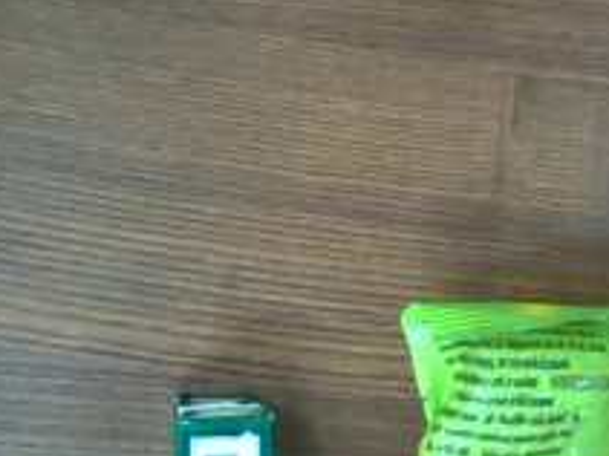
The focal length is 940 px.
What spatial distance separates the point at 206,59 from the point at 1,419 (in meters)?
0.117

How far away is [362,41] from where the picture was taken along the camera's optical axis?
0.281 meters

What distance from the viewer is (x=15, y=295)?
26.4 centimetres

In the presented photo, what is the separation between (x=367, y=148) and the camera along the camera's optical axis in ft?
0.918

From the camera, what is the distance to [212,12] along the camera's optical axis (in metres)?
0.274

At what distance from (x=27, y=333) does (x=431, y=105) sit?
0.444 ft

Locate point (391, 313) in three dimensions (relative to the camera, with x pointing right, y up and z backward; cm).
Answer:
(2.5, -2.4, -28.0)

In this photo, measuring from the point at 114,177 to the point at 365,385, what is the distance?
0.309 feet

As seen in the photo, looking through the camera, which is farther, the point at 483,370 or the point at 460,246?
the point at 460,246

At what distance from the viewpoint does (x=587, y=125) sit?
0.952ft

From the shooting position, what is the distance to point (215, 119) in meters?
0.273

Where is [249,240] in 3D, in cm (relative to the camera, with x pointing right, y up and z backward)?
(-1.6, -0.3, -27.4)

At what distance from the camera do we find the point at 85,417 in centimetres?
26.6

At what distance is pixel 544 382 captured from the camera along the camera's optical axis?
0.812 feet

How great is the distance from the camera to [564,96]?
289 millimetres

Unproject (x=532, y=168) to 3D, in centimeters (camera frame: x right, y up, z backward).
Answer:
(6.9, 1.8, -28.7)

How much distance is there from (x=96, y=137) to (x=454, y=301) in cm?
11.5

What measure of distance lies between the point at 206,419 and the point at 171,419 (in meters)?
0.034
